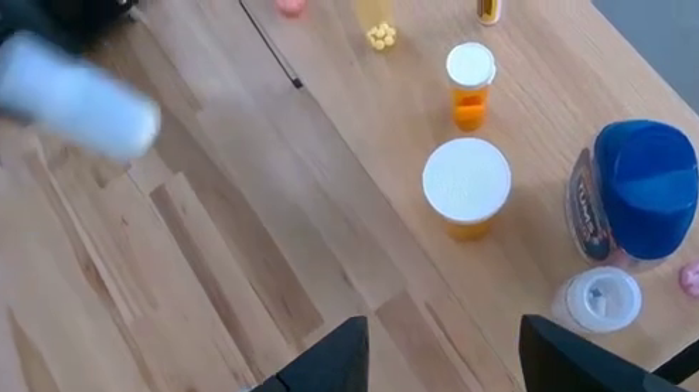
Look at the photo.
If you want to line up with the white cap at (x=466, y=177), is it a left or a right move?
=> Right.
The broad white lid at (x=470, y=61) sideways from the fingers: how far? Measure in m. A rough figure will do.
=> Right by 0.02 m.
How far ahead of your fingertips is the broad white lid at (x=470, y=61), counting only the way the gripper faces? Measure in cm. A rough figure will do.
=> 18 cm.
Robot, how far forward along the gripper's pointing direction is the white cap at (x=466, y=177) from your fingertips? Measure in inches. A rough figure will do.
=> 6 in.
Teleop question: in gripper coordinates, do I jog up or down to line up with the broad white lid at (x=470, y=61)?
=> Up.
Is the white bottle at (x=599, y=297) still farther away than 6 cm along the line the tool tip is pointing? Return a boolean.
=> True
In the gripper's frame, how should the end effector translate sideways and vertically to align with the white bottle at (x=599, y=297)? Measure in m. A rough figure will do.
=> Right by 0.09 m and down by 0.05 m.
